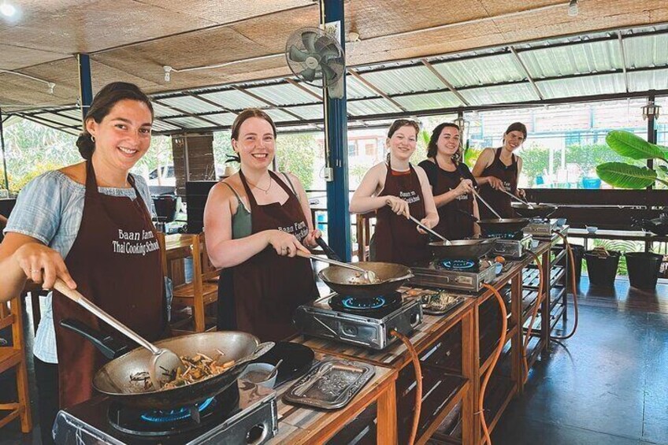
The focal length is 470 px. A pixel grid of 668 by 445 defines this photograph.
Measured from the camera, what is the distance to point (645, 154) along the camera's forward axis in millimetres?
5066

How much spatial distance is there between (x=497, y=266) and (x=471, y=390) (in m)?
0.66

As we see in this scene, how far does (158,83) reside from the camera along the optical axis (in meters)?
6.36

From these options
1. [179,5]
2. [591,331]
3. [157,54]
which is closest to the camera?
[179,5]

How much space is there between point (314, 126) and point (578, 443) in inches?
256

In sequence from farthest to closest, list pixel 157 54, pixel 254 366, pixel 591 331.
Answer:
1. pixel 157 54
2. pixel 591 331
3. pixel 254 366

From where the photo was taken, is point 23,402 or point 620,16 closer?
point 23,402

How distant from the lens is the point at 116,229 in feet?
4.65

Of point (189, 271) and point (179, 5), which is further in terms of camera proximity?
point (189, 271)

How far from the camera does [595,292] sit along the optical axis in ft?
17.7

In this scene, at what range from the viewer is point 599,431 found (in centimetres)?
266

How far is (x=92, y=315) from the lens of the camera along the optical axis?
135cm

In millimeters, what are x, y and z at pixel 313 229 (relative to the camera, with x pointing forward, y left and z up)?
(2125, 92, -32)

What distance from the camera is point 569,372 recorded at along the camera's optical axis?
3.41 m

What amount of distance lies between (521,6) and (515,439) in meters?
3.11

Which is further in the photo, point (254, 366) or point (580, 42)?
point (580, 42)

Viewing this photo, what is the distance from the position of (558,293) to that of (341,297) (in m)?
3.64

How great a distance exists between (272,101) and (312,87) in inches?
42.7

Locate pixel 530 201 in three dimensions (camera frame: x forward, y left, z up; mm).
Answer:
(6777, -2860, 309)

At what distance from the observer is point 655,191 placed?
5.99 meters

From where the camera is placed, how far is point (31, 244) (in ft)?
3.55

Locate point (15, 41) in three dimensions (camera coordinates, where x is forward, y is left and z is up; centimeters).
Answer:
(451, 309, 176)

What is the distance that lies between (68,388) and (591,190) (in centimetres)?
676
